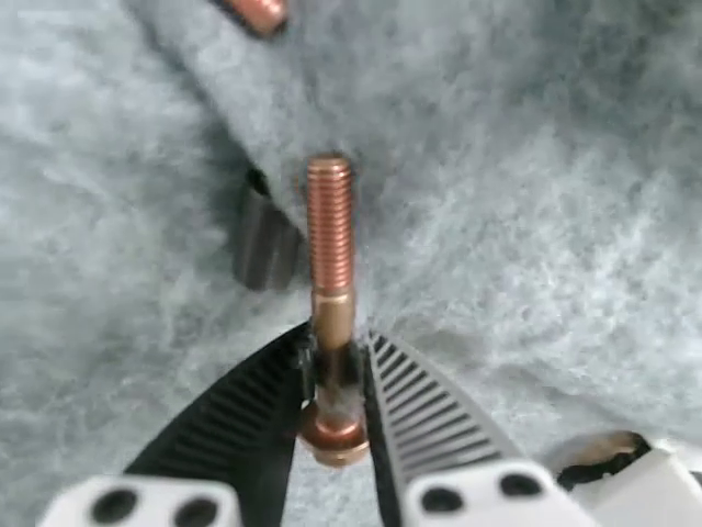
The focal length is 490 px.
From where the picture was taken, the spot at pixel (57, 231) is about 0.137 m away.
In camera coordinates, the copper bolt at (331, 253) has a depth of 0.119 m.
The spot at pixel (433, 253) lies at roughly 0.152 m from the camera.
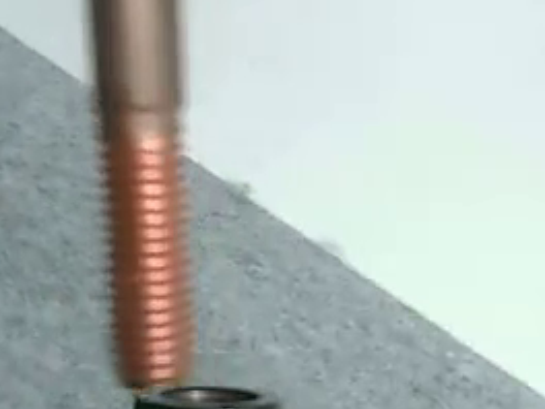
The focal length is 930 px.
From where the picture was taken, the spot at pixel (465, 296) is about 0.466 m away.
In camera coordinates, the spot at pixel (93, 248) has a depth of 0.396 m.
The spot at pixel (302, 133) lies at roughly 0.488 m from the camera.
